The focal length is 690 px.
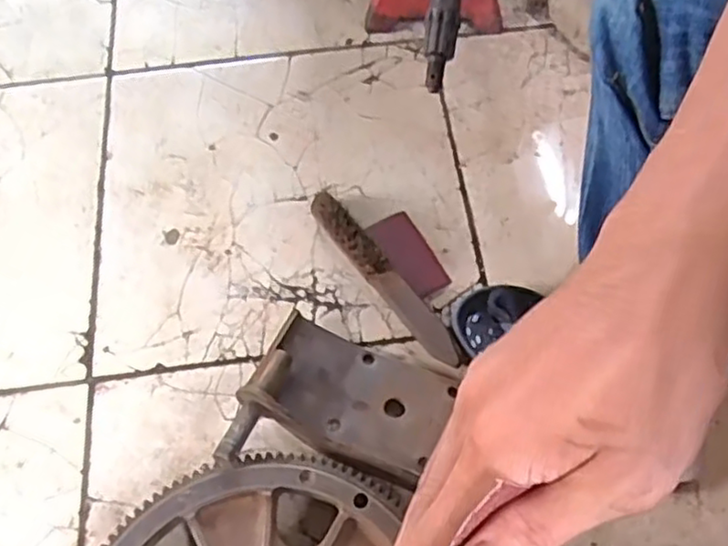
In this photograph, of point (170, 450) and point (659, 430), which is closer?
point (659, 430)

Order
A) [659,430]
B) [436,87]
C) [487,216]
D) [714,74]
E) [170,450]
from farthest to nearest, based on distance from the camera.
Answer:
[487,216] → [170,450] → [436,87] → [714,74] → [659,430]

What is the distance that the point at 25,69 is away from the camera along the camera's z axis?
2.846ft

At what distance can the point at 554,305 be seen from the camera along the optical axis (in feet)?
0.763

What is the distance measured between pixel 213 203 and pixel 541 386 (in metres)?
0.620

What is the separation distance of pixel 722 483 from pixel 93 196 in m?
0.705

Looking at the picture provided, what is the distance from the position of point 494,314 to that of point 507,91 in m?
0.328

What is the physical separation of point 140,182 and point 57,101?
0.163 meters

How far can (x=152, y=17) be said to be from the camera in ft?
2.942

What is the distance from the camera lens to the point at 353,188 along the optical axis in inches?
30.74

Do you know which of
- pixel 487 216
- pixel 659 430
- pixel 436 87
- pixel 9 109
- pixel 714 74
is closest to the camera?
pixel 659 430

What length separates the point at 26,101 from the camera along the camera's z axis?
847 mm

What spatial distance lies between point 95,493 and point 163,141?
1.303 feet

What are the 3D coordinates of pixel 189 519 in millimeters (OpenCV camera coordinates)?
(-146, 207, 583)

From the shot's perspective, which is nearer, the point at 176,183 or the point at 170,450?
the point at 170,450

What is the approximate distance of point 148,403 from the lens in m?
0.677

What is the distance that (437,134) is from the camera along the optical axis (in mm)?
812

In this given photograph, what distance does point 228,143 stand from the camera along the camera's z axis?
0.812 metres

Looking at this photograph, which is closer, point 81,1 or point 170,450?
point 170,450

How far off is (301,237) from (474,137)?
0.240 metres

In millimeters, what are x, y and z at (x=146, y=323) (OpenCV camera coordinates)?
(-223, 52, 716)

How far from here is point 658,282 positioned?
0.211 meters

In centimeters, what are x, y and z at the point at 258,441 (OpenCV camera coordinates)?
(-10.0, 16.0, 65.9)
